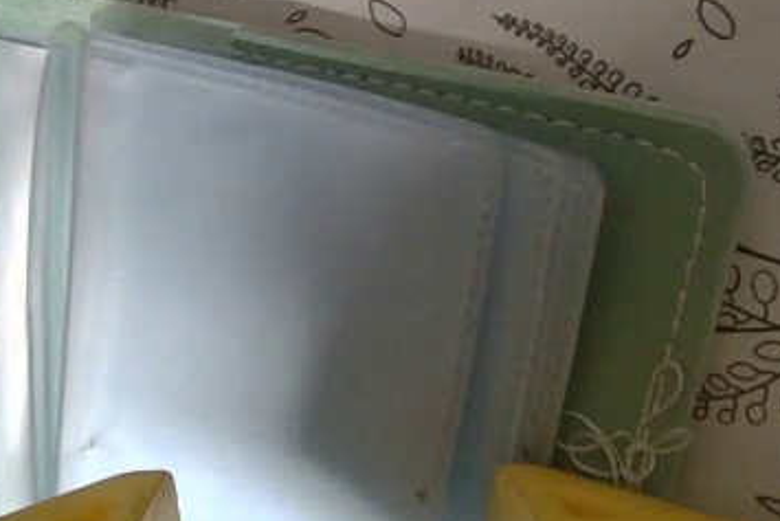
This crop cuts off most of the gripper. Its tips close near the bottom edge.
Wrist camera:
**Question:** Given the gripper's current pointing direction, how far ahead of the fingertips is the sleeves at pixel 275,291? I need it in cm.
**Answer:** 1.8 centimeters

